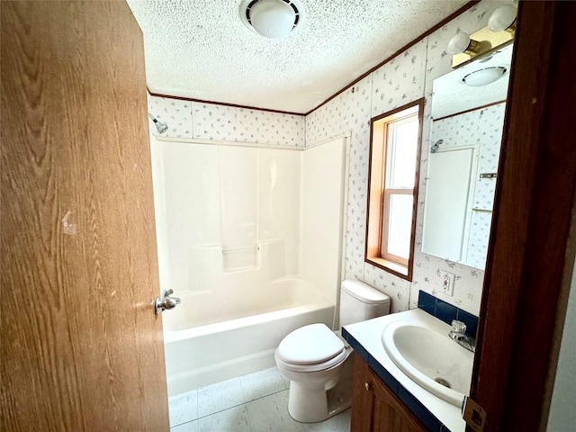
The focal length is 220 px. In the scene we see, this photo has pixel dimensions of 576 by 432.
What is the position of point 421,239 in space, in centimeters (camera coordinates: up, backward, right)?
(-13, -127, 76)

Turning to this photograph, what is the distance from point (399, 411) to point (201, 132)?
2424 millimetres

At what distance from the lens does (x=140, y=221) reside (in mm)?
788

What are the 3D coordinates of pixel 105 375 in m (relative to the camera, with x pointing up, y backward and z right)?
(-0.42, -0.58, -0.47)

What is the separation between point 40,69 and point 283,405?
2018 millimetres

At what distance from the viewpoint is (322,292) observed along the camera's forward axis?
2227 mm

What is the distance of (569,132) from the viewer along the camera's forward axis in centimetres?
34

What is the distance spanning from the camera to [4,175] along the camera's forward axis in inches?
13.4

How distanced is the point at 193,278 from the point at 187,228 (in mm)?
528

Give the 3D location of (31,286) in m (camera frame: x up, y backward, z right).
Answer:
(-0.12, -0.39, -0.44)

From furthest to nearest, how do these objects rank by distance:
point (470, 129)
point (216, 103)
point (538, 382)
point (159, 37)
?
point (216, 103) > point (159, 37) > point (470, 129) > point (538, 382)

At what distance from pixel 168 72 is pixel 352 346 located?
2.12m

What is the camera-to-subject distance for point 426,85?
121 cm

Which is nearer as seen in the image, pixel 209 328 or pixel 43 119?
pixel 43 119

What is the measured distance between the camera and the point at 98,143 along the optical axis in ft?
1.83

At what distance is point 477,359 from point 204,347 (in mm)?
1713

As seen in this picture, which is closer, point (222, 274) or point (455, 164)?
point (455, 164)

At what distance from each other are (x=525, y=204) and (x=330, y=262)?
1.77 m

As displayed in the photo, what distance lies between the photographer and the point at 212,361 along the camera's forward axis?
67.6 inches

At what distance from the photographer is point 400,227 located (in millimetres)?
1580

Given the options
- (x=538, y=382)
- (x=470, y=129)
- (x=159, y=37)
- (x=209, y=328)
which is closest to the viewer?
(x=538, y=382)

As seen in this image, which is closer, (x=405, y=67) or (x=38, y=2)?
(x=38, y=2)

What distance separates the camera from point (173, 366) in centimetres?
163
